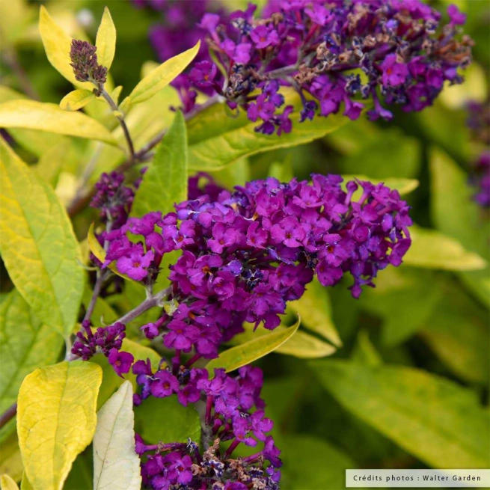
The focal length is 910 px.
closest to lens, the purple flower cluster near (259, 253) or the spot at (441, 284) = The purple flower cluster near (259, 253).
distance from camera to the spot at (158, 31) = 0.492 m.
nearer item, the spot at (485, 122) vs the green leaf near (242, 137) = The green leaf near (242, 137).
